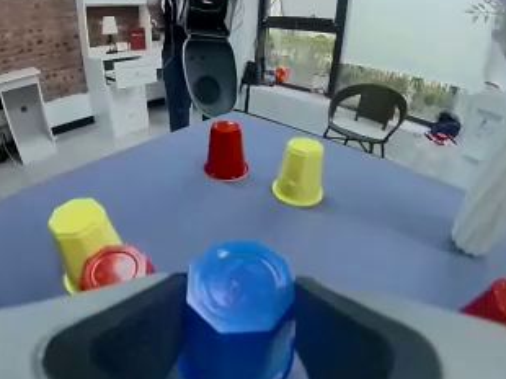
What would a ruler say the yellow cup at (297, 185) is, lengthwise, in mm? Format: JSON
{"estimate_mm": 94}
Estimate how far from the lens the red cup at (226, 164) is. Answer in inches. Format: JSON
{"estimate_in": 14.7}
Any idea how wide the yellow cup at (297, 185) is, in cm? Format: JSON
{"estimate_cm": 5.7}
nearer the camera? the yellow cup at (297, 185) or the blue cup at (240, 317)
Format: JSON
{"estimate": "blue cup"}
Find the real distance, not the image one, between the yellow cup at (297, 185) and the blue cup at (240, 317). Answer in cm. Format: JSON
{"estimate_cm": 25.1}
